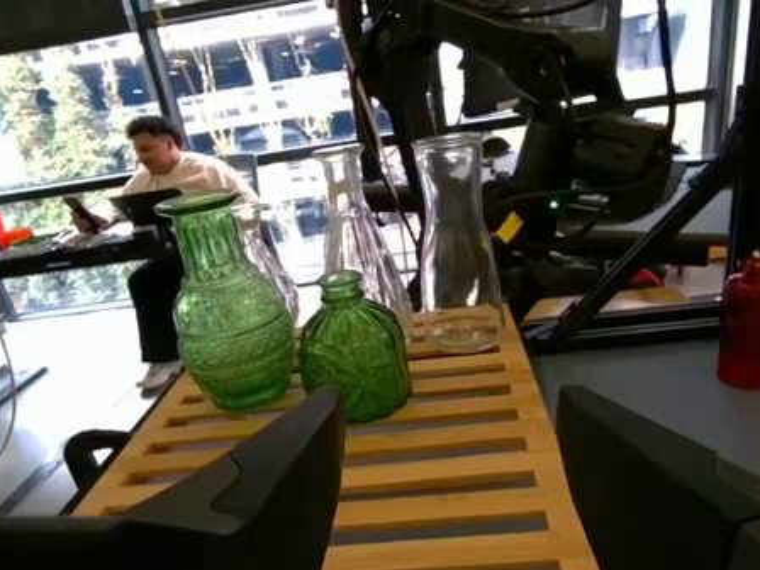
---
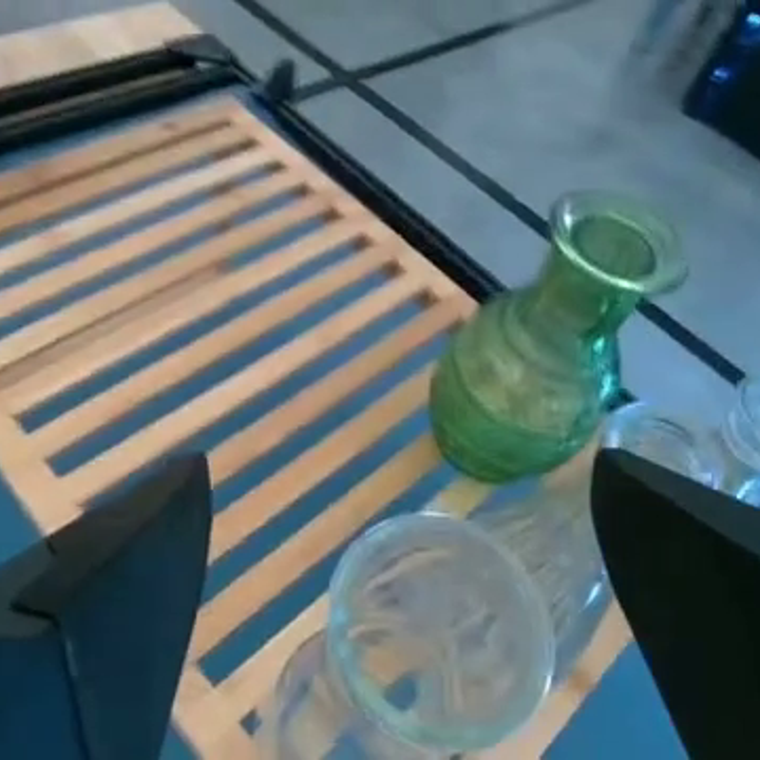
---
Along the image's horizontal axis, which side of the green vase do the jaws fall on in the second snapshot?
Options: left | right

left

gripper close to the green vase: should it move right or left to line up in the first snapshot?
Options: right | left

left

